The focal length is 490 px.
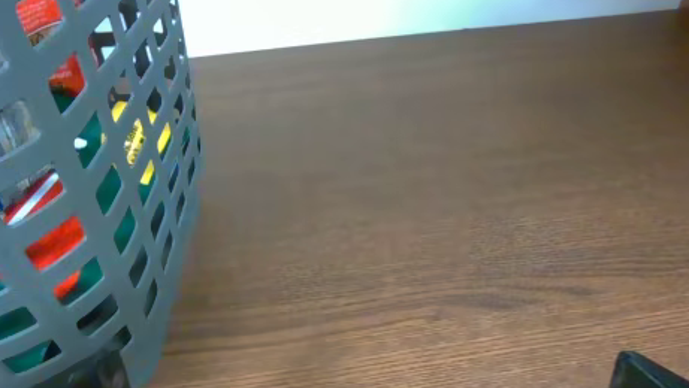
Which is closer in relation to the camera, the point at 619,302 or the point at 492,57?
the point at 619,302

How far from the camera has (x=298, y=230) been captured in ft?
1.128

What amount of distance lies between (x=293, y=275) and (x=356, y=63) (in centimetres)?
31.3

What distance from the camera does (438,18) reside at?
601mm

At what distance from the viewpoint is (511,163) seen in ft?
1.275

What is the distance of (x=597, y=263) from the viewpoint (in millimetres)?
302

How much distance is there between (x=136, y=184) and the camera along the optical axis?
0.713 ft

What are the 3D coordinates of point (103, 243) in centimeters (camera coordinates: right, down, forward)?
(-9.2, 1.9, 18.9)

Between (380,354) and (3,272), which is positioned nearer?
(3,272)

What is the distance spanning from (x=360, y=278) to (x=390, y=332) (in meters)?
0.044

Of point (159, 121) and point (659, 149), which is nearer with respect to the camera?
point (159, 121)

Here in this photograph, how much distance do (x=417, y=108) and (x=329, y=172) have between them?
0.415 feet

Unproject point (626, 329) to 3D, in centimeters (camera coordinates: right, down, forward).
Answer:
(16.0, 7.6, 26.4)

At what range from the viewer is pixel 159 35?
267 millimetres

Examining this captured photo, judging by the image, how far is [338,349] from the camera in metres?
0.268

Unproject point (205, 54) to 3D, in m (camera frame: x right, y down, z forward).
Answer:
(-0.166, -0.168, 0.593)

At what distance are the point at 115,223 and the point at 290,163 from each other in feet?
0.720

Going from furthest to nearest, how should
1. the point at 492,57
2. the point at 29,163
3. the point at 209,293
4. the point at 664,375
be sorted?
the point at 492,57
the point at 209,293
the point at 29,163
the point at 664,375

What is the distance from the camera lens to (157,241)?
0.250 meters

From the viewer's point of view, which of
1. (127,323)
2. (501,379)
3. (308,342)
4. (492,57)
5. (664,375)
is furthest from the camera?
(492,57)

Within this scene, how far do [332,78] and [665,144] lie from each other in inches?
12.75

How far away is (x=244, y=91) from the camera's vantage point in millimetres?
512
